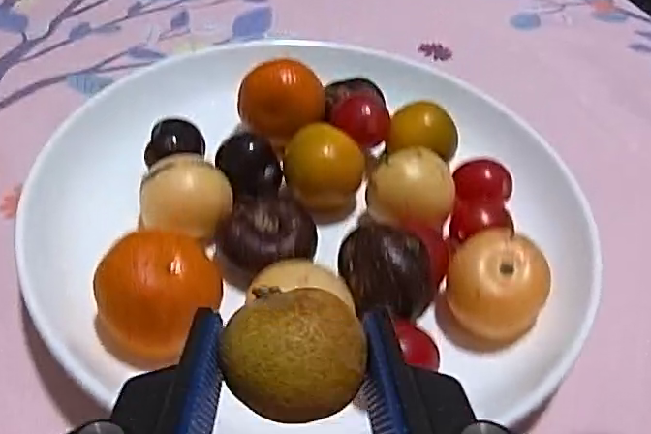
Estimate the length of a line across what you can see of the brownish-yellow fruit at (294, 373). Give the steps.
Real span ≈ 2.6 cm
Edge pixels: (289, 290), (297, 423)
Span in pixels = √((297 − 289)² + (423 − 290)²) = 133 px
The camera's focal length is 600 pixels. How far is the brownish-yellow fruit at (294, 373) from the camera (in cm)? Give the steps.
Depth = focal length × real span ÷ span in pixels = 600 × 2.6 ÷ 133 = 11.7 cm
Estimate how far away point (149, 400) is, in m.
0.092
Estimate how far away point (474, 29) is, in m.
0.460
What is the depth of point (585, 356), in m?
0.234
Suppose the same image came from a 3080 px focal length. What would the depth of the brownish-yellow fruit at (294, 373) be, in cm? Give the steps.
Depth = focal length × real span ÷ span in pixels = 3080 × 2.6 ÷ 133 = 60.2 cm
